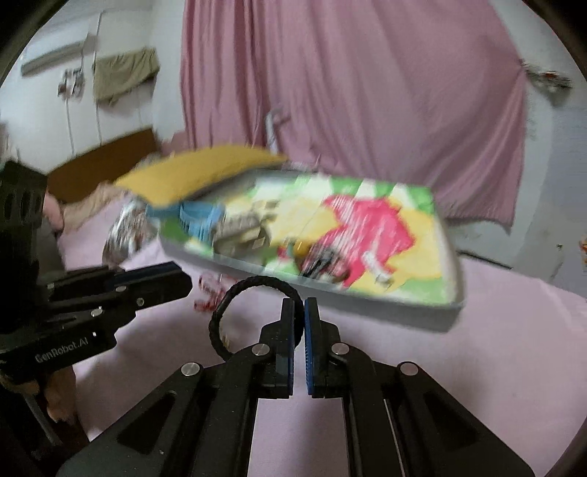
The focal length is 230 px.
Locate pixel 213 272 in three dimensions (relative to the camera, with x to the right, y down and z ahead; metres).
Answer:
(-0.089, 0.027, 0.233)

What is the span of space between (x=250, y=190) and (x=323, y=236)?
8.20 inches

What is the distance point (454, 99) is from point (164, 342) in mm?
1324

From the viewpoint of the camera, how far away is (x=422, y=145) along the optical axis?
0.95 meters

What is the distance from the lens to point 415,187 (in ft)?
1.07

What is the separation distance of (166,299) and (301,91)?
1.40 m

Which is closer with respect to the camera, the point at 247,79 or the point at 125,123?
the point at 247,79

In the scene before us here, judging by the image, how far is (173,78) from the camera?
147.9cm

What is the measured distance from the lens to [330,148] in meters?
1.26

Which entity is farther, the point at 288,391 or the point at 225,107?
the point at 225,107

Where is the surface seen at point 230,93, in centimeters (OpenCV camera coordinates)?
(-46.1, -109.8, 129.0)

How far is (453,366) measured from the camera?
13.0 centimetres

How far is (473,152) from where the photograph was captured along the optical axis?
0.81 metres

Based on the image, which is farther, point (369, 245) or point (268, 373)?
point (369, 245)

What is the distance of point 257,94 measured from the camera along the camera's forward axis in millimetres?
1204

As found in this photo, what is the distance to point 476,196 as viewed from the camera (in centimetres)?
91.5

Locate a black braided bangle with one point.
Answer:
(235, 294)

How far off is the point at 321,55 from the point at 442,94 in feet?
2.27
